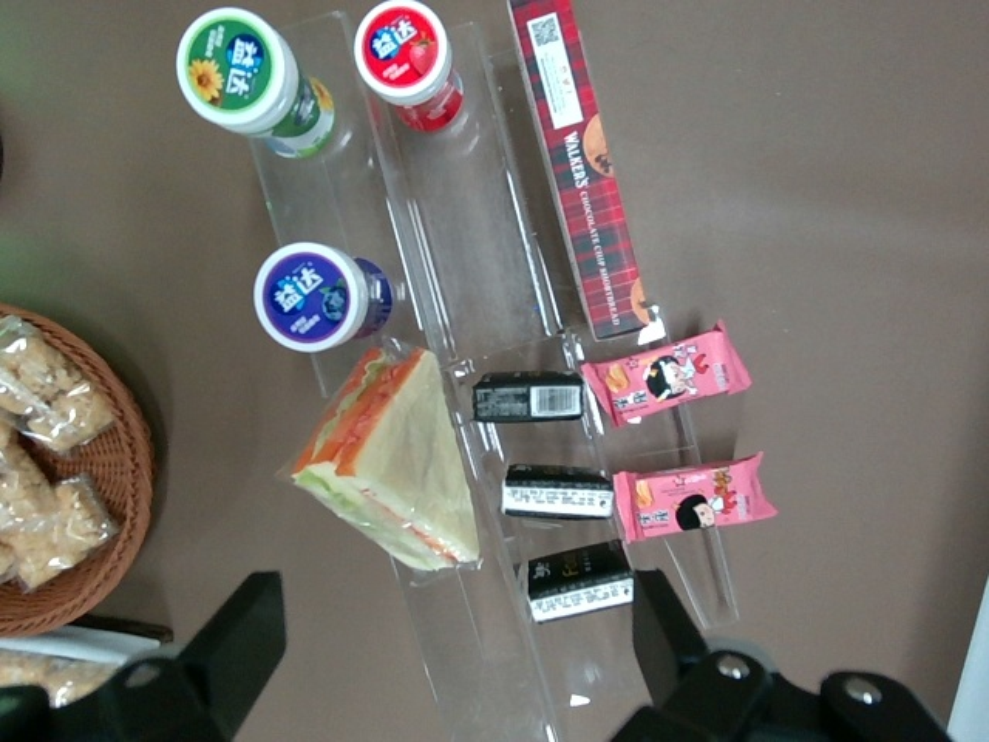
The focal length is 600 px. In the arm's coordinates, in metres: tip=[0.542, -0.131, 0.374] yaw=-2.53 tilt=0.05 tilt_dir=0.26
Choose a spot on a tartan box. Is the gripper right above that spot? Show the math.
Tartan box: pixel (584, 170)
Where the gripper would land: (506, 412)
Offset right in the image ≈ 0.055 m
Offset up in the image ≈ 0.160 m
Image right, in the arm's axes = (cos(yaw), sin(yaw)) = (cos(-2.53), sin(-2.53)) = (-0.819, -0.574)
Image up, in the arm's axes = (-sin(yaw), cos(yaw)) = (0.574, -0.819)
Move = offset right · image right + offset up · image up = 0.055 · (-0.819, -0.574) + 0.160 · (0.574, -0.819) = (0.047, -0.163) m
Goal = tip + move = (0.542, -0.131) + (0.047, -0.163) = (0.589, -0.294) m
Distance to move = √(0.047² + (-0.163)²) = 0.170 m
Lined up (within 0.02 m)? 0.170 ≥ 0.02, so no
